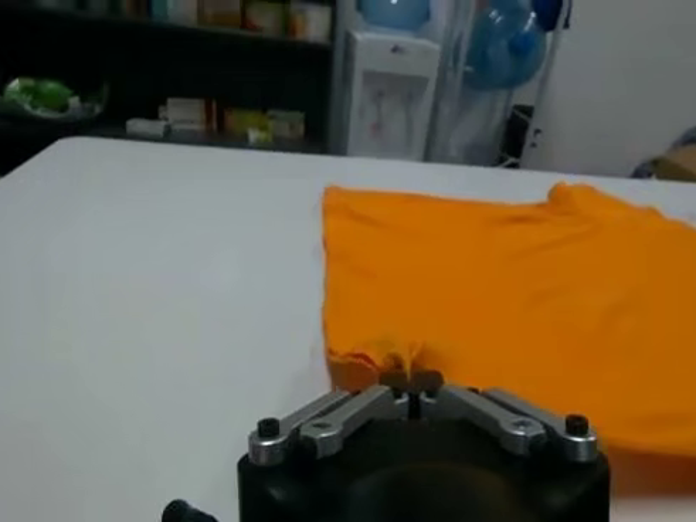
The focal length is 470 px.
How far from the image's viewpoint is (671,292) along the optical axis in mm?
457

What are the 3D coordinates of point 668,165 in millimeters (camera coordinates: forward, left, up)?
(2106, -1537, 459)

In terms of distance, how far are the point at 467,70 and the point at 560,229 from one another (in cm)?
131.6

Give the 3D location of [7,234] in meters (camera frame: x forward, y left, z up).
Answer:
(0.453, 0.313, 0.024)

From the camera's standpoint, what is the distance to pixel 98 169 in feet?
1.976

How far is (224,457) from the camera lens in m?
0.268

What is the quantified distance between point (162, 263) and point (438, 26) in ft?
5.868

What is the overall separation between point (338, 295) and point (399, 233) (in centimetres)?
14.4

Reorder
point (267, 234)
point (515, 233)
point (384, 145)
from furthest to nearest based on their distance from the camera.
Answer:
point (384, 145)
point (515, 233)
point (267, 234)

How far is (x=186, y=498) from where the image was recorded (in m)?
0.245

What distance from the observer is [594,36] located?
6.359ft

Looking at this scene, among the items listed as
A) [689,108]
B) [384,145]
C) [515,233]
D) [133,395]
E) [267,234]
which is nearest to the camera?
[133,395]

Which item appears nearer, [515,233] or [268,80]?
[515,233]

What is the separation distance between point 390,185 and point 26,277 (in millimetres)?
423

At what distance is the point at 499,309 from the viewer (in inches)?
16.04

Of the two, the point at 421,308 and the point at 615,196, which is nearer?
the point at 421,308

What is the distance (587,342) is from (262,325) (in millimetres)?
268

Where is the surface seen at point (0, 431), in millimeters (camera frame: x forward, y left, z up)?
(273, 193, -95)

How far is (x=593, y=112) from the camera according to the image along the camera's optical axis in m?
2.110

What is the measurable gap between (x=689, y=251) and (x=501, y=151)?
1650 mm

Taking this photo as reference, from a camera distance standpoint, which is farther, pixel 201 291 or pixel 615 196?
pixel 615 196

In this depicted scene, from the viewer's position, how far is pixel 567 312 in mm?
409

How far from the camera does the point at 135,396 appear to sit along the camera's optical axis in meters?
0.301
